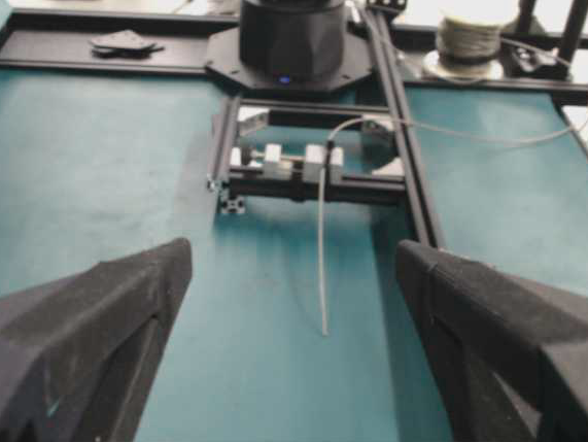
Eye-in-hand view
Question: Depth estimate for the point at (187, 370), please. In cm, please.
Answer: About 42.7 cm.

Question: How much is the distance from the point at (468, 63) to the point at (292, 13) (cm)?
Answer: Looks like 24.1 cm.

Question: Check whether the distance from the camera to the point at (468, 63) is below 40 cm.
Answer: nope

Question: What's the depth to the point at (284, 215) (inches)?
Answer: Its depth is about 22.3 in.

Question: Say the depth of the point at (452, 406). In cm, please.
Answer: The depth is 13.1 cm.

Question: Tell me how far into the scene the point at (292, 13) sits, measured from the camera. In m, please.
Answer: Depth: 0.718 m.

